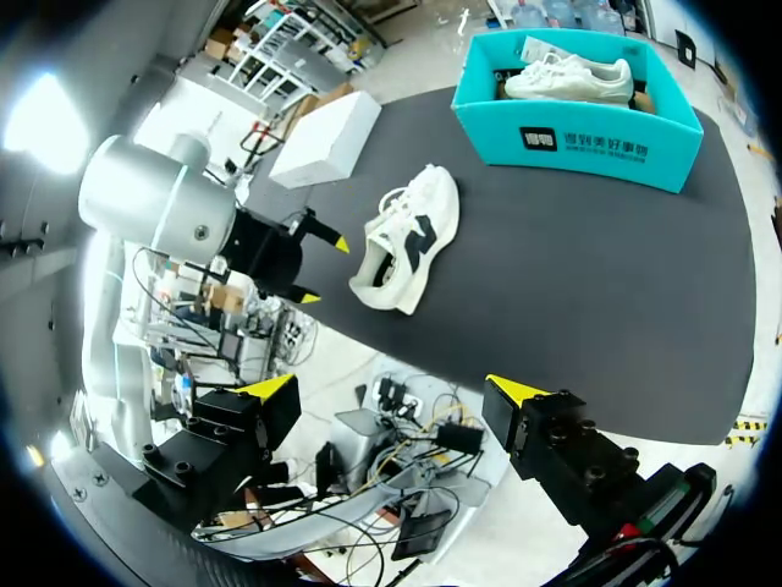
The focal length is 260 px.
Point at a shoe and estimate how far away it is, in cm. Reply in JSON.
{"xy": [417, 223], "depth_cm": 41.8}
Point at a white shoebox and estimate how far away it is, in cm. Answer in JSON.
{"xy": [321, 149], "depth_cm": 63.3}
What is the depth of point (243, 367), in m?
1.77
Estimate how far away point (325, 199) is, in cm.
72.6
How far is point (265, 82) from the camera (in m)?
3.39
